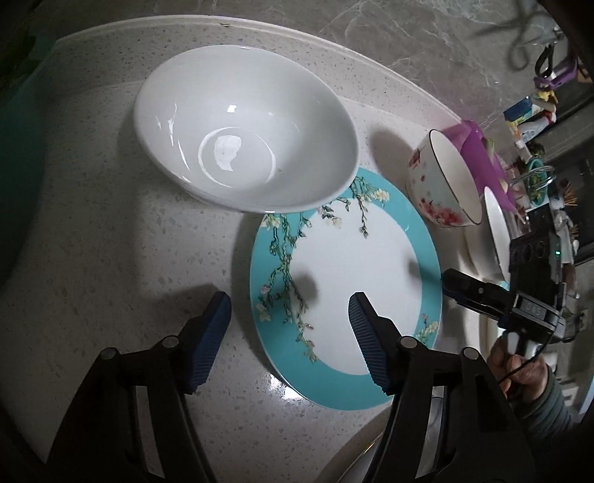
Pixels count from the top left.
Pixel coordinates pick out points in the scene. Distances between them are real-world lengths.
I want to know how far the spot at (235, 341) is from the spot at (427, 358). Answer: 10.6 centimeters
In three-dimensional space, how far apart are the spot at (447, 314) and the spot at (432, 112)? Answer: 36.0 centimeters
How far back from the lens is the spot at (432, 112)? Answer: 33.1 centimeters
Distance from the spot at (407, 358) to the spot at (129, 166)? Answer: 18.6 centimeters
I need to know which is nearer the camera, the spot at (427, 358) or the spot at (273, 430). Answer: the spot at (427, 358)
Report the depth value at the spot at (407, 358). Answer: 6.5 centimeters
